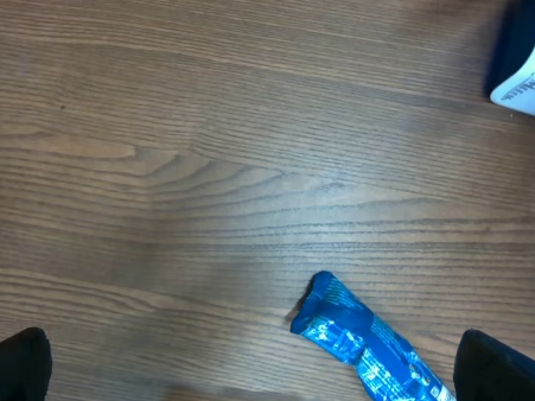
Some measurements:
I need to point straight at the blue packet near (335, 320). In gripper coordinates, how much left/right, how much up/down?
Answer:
6.9 centimeters right and 13.9 centimeters down.
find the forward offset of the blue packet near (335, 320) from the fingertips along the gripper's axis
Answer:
16.9 centimeters.
